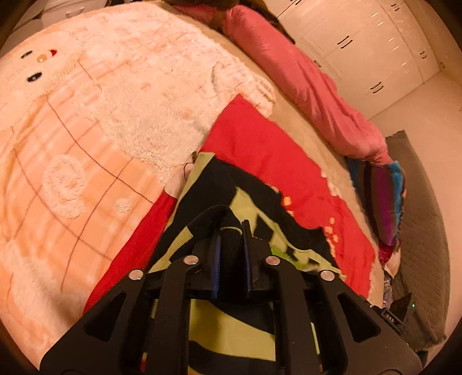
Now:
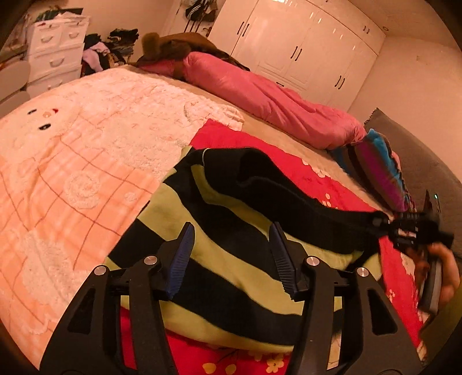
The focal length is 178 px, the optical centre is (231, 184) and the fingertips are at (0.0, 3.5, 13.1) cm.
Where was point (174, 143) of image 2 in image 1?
[190, 123]
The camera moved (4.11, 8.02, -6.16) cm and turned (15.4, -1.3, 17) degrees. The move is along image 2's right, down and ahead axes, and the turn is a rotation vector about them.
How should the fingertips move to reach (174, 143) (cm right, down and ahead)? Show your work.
Match in image 1: (190, 123)
Lens distortion: small
Without the rotation = (190, 123) rotated by (-15.4, 1.3, -17) degrees = (188, 186)
Shift in y = 186 − 143 = 43 px
Pixels from centre = 186 − 184 = 2 px
Depth = (focal length × move down − pixels from centre × move ahead) ÷ shift = (178 × 8.02 − 2 × (-6.16)) ÷ 43 = (1427.56 − (-12.32)) ÷ 43 = 1439.88 ÷ 43 = 33.5 cm
Right of the camera ≈ -11.2 cm
Down from the camera ≈ -8.1 cm
Offset = (right, down, depth) − fingertips = (-11.2, -8.1, 33.5) − (0.0, 3.5, 13.1) = (-11.2, -11.6, 20.4) cm
Would closing now pinch that exact spot? no
